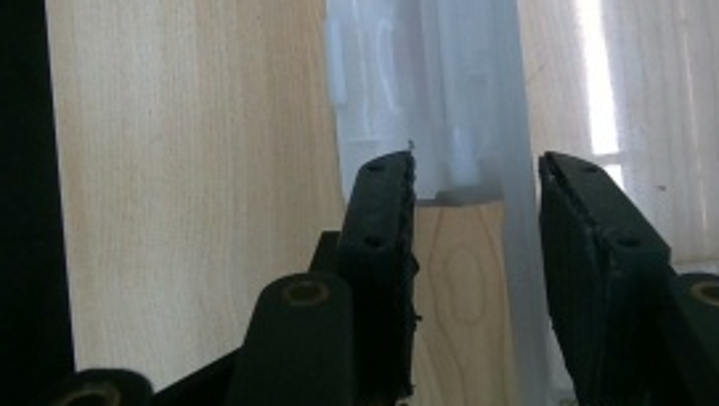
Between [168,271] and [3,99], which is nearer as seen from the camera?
[168,271]

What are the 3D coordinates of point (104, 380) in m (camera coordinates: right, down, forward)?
(-0.026, 0.018, 0.064)

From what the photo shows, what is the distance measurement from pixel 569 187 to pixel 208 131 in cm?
13.5

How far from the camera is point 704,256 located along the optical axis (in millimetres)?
165

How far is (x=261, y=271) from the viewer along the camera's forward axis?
0.19m

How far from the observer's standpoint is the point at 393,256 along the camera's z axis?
7.7cm

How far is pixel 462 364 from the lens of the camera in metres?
0.18

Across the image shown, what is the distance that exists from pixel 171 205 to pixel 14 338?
99 mm

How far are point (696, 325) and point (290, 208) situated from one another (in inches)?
5.58

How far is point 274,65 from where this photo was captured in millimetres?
188

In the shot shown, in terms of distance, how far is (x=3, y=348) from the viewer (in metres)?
0.24

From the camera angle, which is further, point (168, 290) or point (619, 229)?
point (168, 290)

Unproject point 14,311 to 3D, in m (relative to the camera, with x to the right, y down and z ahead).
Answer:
(-0.131, 0.041, 0.242)

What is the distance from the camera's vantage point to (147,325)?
199 millimetres

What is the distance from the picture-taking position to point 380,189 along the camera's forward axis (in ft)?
0.30

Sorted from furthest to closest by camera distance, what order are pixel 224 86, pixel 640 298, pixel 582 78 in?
pixel 224 86, pixel 582 78, pixel 640 298

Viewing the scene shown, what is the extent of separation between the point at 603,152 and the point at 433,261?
62 mm

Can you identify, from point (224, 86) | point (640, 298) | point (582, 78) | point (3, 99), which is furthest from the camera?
point (3, 99)

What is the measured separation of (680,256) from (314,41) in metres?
0.13

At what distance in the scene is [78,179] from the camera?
0.660ft

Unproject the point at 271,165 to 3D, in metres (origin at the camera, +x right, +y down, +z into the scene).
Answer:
(-0.027, -0.012, 0.189)

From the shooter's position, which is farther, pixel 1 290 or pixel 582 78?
pixel 1 290

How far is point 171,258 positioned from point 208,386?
0.436ft
